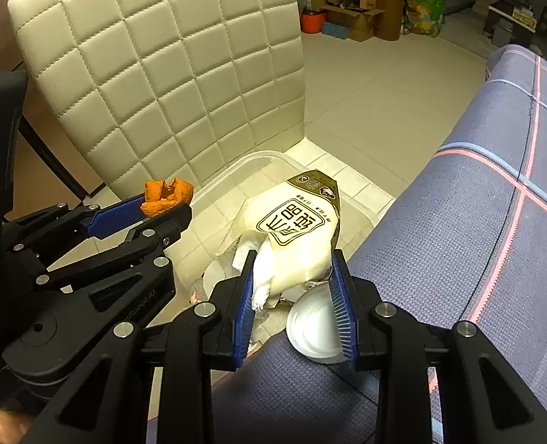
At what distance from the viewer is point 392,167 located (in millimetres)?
1102

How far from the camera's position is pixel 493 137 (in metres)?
0.156

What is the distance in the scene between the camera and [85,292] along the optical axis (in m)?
0.082

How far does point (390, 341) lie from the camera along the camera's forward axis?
2.51 inches

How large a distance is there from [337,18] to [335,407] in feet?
7.542

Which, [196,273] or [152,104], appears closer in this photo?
[152,104]

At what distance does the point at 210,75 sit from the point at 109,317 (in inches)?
14.45

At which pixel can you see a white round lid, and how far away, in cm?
(316, 331), 11.5 cm

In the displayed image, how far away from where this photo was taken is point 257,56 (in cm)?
36.3

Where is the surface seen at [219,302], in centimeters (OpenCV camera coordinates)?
(-1.8, 2.7, 8.5)

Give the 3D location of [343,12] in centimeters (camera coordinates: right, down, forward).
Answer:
(49.7, -154.7, 152.4)

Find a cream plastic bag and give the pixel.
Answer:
(294,221)

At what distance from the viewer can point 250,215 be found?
0.404 feet

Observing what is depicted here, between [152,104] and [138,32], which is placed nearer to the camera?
[138,32]

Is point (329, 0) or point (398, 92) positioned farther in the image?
point (329, 0)

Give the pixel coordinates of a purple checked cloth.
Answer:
[537, 221]

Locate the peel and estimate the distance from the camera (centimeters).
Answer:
(164, 195), 17.5 centimeters

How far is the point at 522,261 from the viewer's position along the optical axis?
10.9 cm

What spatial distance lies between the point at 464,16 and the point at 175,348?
4.130 m

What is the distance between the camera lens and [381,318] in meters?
0.072

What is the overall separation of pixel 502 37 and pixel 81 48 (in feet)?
11.027
